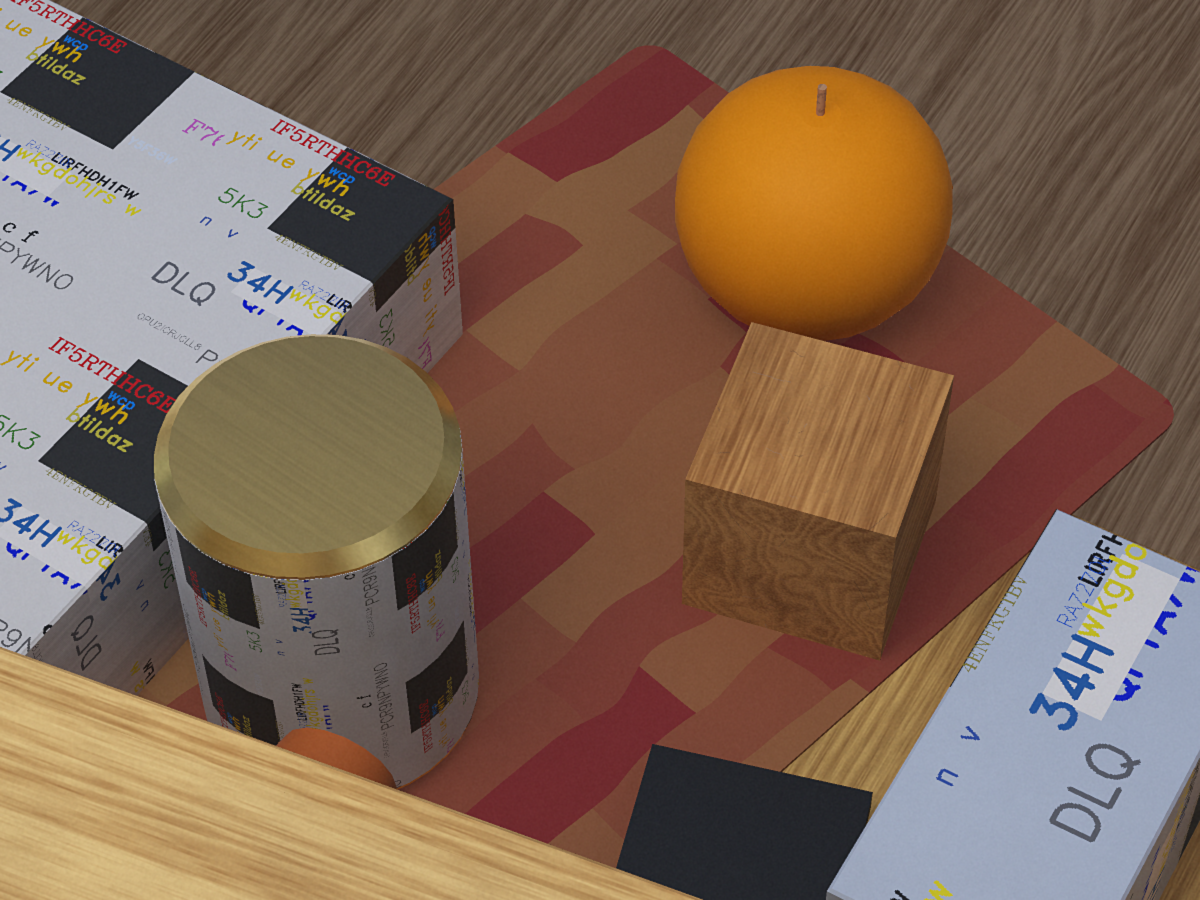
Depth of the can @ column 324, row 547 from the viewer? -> About 655 mm from the camera.
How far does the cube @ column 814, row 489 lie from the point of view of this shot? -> About 731 mm.
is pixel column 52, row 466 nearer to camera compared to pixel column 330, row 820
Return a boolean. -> False
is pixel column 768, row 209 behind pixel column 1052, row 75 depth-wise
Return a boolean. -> False
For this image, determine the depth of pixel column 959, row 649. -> Maybe 770 mm.
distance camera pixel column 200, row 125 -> 808 mm or so.
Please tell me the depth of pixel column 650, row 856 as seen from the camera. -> Roughly 720 mm from the viewpoint.
